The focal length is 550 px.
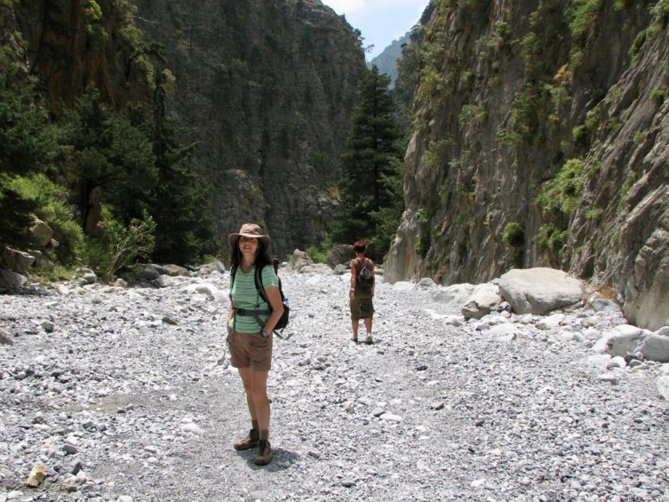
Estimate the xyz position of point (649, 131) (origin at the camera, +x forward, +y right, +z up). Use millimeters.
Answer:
(9592, 5492, 2089)

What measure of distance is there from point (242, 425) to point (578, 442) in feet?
9.85

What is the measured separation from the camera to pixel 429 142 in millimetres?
24754

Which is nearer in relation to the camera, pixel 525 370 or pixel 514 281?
pixel 525 370

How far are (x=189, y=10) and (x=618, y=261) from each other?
63008mm

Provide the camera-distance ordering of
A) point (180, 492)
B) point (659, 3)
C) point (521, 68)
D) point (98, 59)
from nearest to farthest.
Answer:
point (180, 492) → point (659, 3) → point (521, 68) → point (98, 59)

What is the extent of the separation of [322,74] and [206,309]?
201 feet

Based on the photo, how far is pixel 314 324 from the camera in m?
10.8

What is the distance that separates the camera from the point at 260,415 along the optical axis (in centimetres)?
452

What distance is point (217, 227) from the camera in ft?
184

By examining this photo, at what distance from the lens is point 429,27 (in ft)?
90.6

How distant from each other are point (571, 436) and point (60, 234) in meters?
14.9

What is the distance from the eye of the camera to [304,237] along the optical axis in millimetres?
61250

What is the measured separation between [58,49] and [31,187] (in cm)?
1196

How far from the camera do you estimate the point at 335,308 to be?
515 inches

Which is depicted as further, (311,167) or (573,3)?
(311,167)

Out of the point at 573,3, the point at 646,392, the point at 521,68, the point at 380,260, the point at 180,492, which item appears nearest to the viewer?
the point at 180,492

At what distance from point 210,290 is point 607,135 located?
9.71 metres

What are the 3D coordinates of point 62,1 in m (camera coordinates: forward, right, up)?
(24.49, -12.23, 11.23)

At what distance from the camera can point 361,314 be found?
905 cm

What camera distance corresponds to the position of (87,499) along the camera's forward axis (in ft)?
12.0

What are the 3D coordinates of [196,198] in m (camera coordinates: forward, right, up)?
(28.79, -7.26, 2.77)
